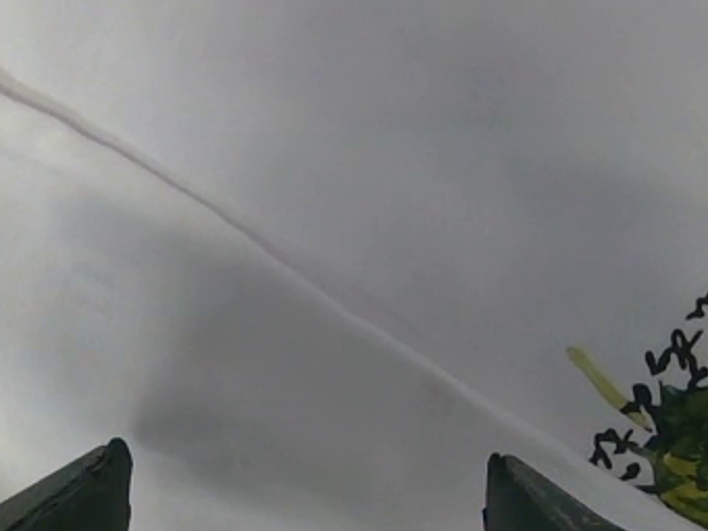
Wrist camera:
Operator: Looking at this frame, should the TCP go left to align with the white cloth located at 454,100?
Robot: no
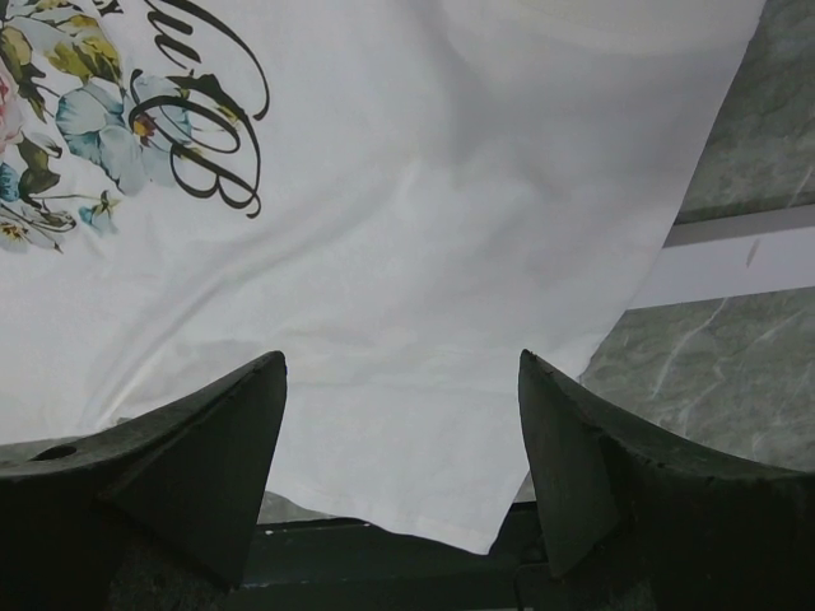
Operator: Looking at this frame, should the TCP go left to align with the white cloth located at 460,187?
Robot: no
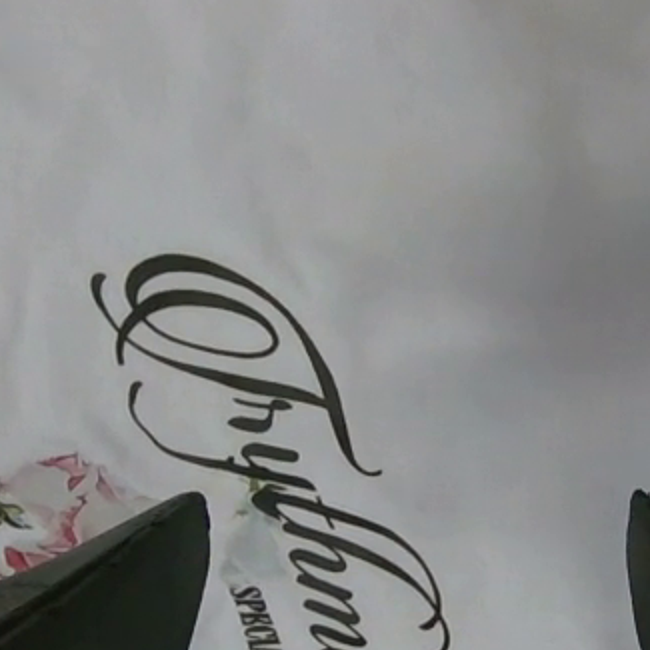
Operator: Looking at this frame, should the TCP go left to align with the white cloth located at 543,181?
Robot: no
